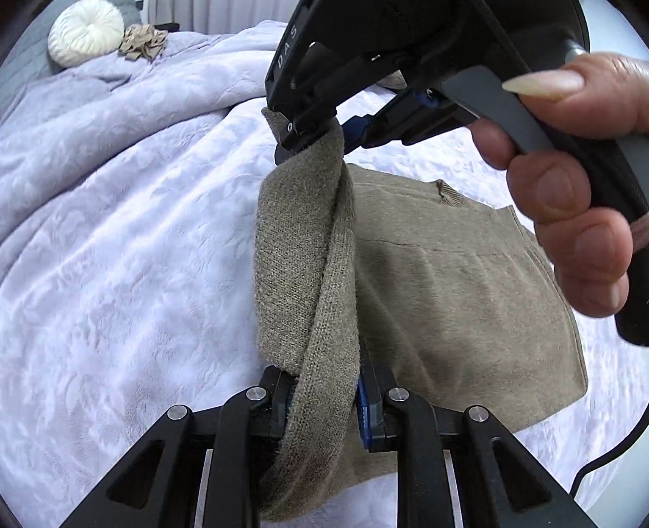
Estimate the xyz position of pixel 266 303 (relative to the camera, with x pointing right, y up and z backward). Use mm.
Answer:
(-22, -15, -95)

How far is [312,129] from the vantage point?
121mm

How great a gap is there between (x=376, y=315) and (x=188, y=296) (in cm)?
13.9

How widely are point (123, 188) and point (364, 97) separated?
0.437m

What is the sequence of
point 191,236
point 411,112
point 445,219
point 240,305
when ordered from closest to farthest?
point 411,112
point 240,305
point 191,236
point 445,219

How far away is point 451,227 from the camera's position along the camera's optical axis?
10.42 inches

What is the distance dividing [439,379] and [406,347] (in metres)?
0.038

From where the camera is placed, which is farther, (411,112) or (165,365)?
(165,365)

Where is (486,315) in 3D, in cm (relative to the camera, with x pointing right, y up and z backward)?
(15.0, -4.6, -20.6)

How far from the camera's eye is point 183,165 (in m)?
0.245

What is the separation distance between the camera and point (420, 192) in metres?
0.284

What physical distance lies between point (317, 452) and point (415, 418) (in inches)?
1.56

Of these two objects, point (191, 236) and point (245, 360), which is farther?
point (191, 236)

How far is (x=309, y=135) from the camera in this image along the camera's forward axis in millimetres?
125

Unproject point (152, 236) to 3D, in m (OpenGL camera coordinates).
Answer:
(-0.152, 0.027, -0.196)

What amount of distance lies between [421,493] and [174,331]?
0.178 m

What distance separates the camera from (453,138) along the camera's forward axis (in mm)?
400

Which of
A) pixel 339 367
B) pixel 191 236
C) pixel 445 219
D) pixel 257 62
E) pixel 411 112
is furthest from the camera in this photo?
pixel 257 62

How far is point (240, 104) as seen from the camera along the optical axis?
1.107 ft

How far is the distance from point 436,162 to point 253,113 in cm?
27.4

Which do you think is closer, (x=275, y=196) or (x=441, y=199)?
(x=275, y=196)

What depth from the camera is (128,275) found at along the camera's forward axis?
0.560 feet

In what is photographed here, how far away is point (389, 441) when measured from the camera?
0.203ft
